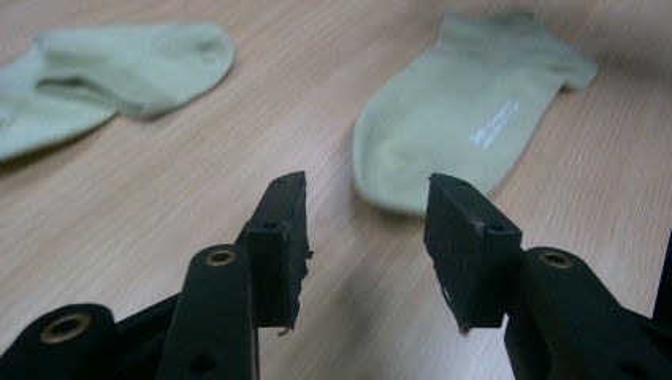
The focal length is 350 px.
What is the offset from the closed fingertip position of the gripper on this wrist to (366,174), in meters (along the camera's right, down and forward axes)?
(0.004, -0.014, 0.042)

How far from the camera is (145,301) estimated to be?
126 millimetres

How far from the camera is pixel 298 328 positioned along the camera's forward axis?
12.3cm

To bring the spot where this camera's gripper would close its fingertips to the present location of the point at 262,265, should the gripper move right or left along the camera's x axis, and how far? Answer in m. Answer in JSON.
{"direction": "left", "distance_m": 0.025}

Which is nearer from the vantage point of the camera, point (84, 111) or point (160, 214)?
point (160, 214)

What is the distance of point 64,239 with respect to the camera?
0.14 metres

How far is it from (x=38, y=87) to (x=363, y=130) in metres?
0.16

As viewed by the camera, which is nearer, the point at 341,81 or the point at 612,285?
the point at 612,285

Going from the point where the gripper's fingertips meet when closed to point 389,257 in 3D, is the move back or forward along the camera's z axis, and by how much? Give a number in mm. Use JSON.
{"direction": "forward", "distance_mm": 26}

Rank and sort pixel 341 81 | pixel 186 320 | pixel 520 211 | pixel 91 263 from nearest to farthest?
pixel 186 320 < pixel 91 263 < pixel 520 211 < pixel 341 81

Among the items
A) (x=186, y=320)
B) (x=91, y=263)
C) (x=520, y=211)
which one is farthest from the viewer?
(x=520, y=211)

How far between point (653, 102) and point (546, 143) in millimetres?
84

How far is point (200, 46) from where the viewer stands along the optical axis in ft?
0.65

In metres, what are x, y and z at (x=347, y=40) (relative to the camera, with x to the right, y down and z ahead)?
(0.008, -0.098, 0.223)

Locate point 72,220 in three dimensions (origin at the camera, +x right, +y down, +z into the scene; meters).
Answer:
(-0.111, 0.013, 0.143)

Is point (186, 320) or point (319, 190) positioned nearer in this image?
point (186, 320)

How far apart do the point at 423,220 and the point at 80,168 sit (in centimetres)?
15.9

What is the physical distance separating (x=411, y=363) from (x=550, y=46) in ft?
0.70

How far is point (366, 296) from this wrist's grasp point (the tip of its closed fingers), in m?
0.04

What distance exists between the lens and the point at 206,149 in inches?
6.59

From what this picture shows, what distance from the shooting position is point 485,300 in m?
0.07

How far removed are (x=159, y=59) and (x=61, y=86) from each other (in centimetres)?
4.9

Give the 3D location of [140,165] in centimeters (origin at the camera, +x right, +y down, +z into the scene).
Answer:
(-9.2, -1.2, 16.0)

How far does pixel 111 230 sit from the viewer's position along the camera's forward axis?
0.14 m

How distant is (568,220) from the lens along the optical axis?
0.502 feet

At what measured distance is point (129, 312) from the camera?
0.12 m
